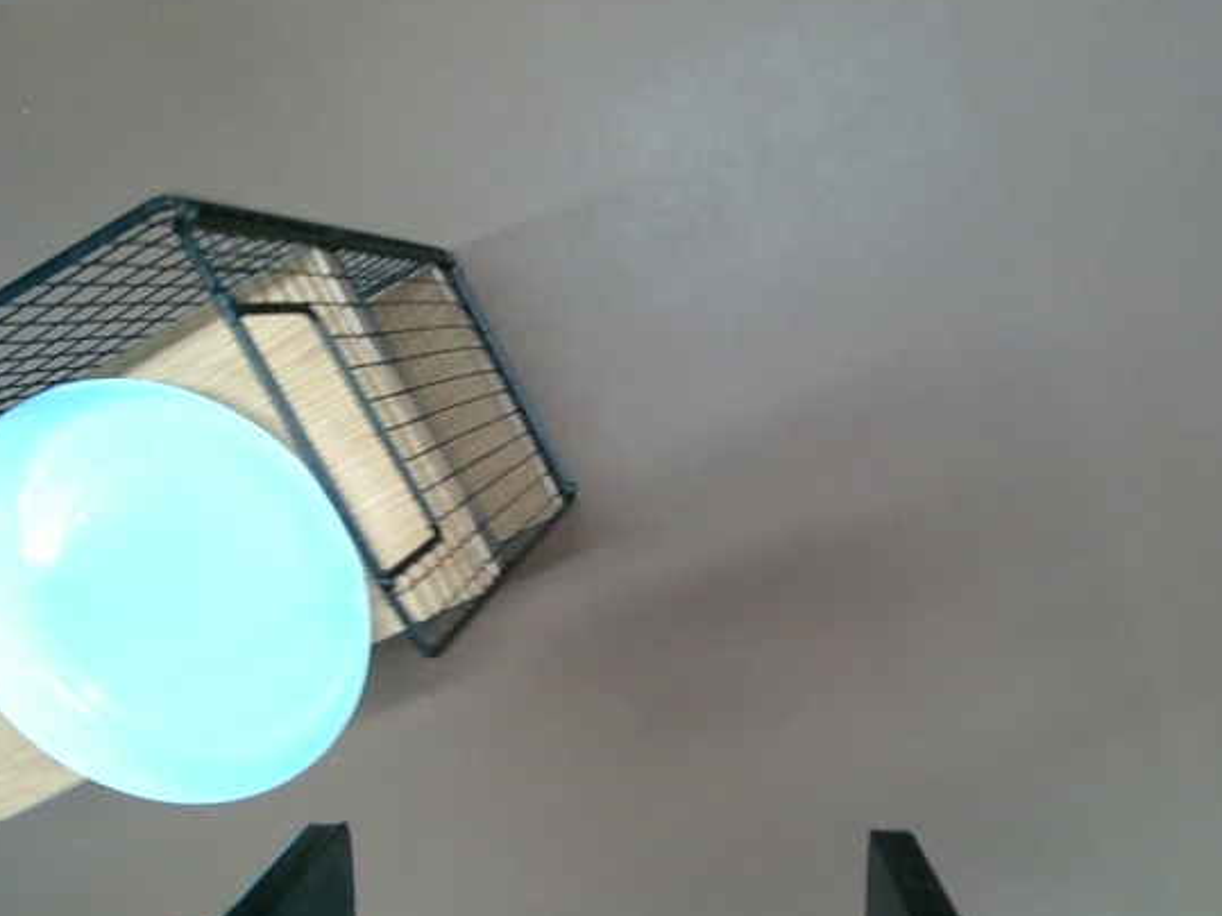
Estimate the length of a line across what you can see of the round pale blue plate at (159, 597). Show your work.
True size ≈ 17.9 cm
Edge pixels: (158, 386), (158, 799)
Apparent size = 799 − 386 = 413 px
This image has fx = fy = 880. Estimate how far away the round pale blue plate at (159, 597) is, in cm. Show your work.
Depth = focal length × true size / apparent size = 880 × 17.9 / 413 = 38.1 cm
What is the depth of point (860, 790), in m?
0.553
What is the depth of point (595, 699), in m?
0.552
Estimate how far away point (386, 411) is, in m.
0.355
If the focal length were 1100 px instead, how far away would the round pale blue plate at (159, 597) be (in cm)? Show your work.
Depth = focal length × true size / apparent size = 1100 × 17.9 / 413 = 47.7 cm
